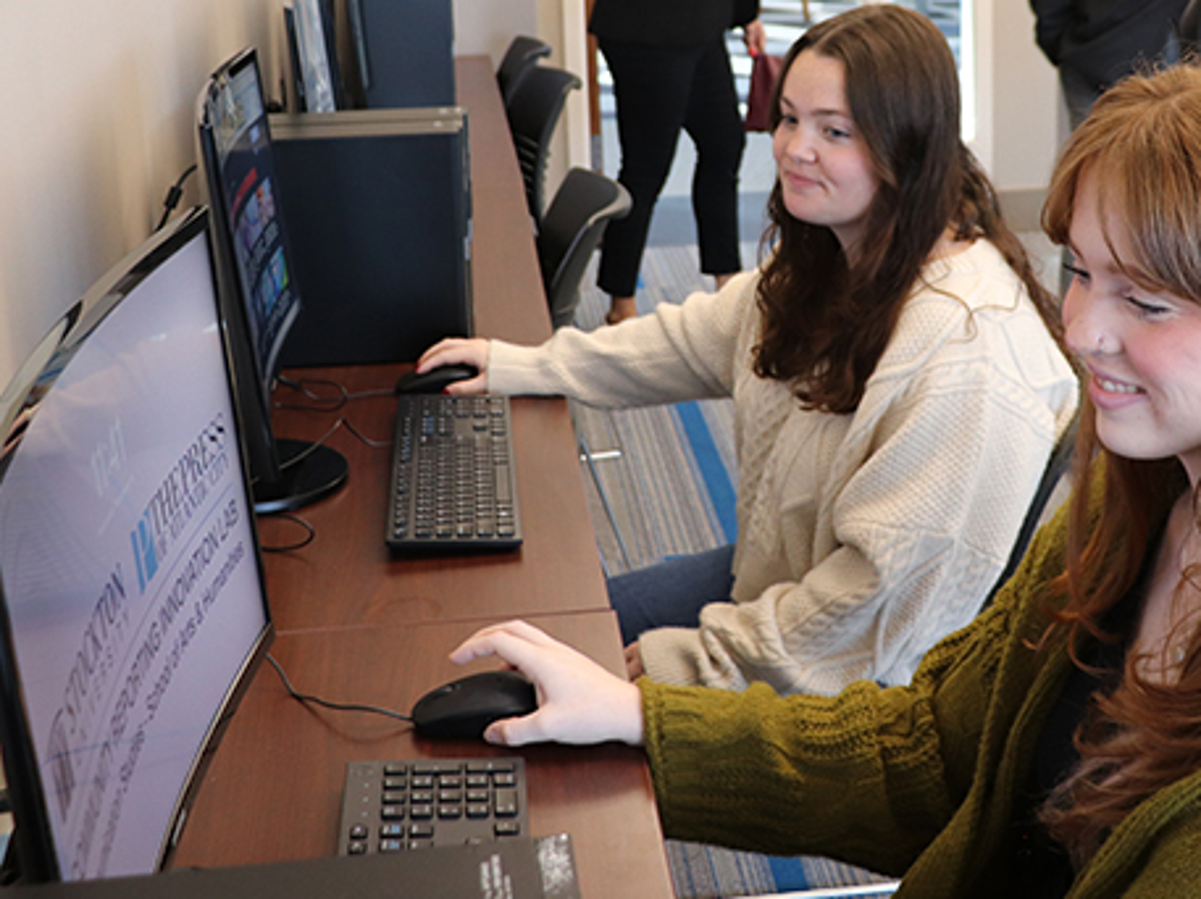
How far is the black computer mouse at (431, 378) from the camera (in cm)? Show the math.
Edge pixels: (394, 389), (478, 370)
True size ≈ 10.7 cm
Size in pixels = √((478 − 394)² + (389 − 370)²) = 86 px
Focal length ≈ 1680 px
Depth = focal length × true size / size in pixels = 1680 × 10.7 / 86 = 209.0 cm
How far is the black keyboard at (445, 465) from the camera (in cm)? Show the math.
Edge pixels: (448, 395), (448, 554)
True size ≈ 16.7 cm
Size in pixels = 554 − 395 = 159 px
Depth = focal length × true size / size in pixels = 1680 × 16.7 / 159 = 176.5 cm
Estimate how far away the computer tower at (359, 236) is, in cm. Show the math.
Edge pixels: (371, 110), (371, 364)
True size ≈ 33.1 cm
Size in pixels = 364 − 110 = 254 px
Depth = focal length × true size / size in pixels = 1680 × 33.1 / 254 = 218.9 cm
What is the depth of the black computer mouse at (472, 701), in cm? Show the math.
Edge pixels: (412, 728), (534, 685)
True size ≈ 9.7 cm
Size in pixels = √((534 − 412)² + (728 − 685)²) = 129 px
Depth = focal length × true size / size in pixels = 1680 × 9.7 / 129 = 126.3 cm
